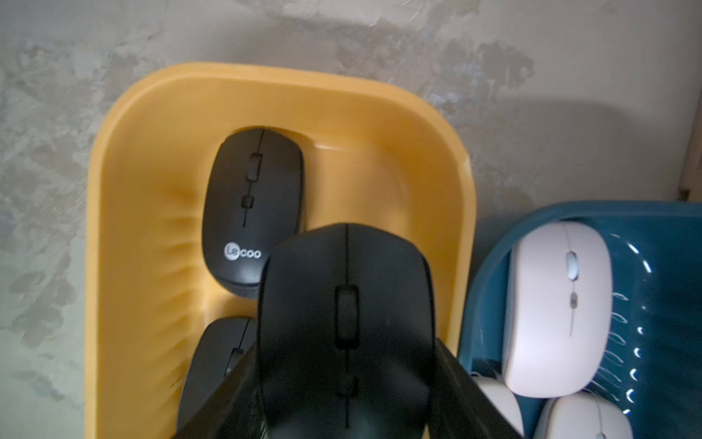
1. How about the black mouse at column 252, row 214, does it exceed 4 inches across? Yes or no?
No.
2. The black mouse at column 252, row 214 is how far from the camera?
14.1 centimeters.
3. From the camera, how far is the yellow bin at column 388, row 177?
16.4 centimeters.
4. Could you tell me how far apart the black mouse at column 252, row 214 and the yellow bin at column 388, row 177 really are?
8.8 centimeters.
